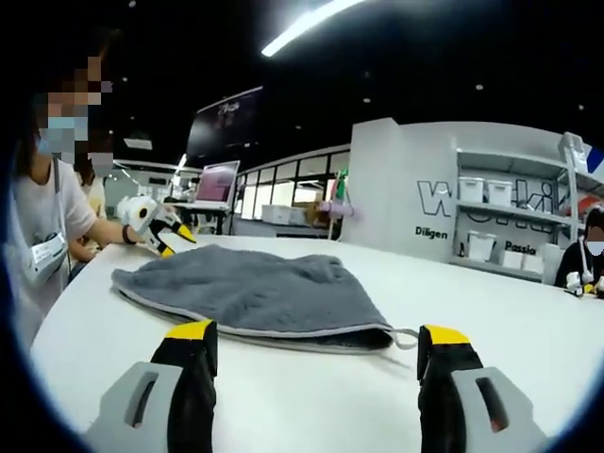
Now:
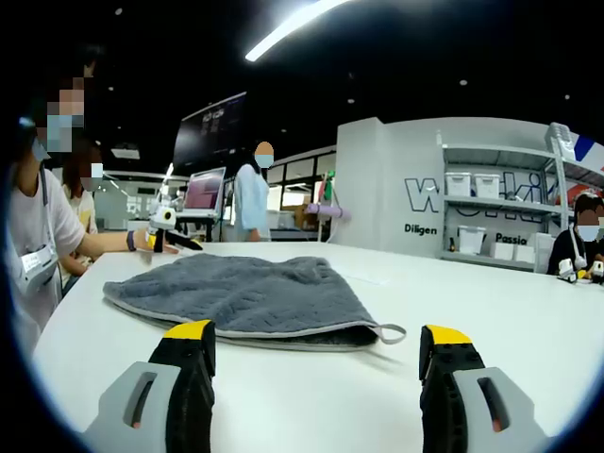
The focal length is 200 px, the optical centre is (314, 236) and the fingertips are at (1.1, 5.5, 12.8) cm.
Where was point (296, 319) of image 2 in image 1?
[310, 319]
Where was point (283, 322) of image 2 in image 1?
[296, 321]
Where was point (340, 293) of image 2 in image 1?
[354, 293]
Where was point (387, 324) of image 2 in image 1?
[403, 328]
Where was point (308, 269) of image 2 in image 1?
[321, 268]
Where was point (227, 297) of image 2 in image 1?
[239, 293]
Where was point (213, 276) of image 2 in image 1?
[225, 269]
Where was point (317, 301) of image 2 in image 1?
[331, 301]
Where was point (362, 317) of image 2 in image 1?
[377, 320]
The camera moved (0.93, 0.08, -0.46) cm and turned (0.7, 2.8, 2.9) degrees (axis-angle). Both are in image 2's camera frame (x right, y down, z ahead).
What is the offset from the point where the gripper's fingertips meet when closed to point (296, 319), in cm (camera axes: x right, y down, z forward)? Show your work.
Same point in image 1: (310, 319)
Lens distortion: small
Without the rotation = (310, 319) rotated by (-0.7, -2.8, -2.9) degrees = (304, 322)
Shift in x = 304 - 296 = 8 px, too small to triangulate
Depth: about 19.7 cm
Right of the camera: about -1.9 cm
Down from the camera: about 8.7 cm
Offset = (right, down, depth) - fingertips = (-1.9, 8.7, 19.7) - (1.1, 5.5, 12.8) = (-3.0, 3.2, 6.9) cm
Would closing now pinch that exact spot? no
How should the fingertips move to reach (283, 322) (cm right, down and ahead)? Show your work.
Same point in image 1: (296, 321)
Lens distortion: small
Without the rotation = (296, 321) rotated by (-0.7, -2.8, -2.9) degrees = (290, 325)
Shift in x = 290 - 283 = 7 px, too small to triangulate
Depth: about 19.0 cm
Right of the camera: about -3.2 cm
Down from the camera: about 8.8 cm
Offset = (right, down, depth) - fingertips = (-3.2, 8.8, 19.0) - (1.1, 5.5, 12.8) = (-4.3, 3.3, 6.2) cm
Would closing now pinch that exact spot? no
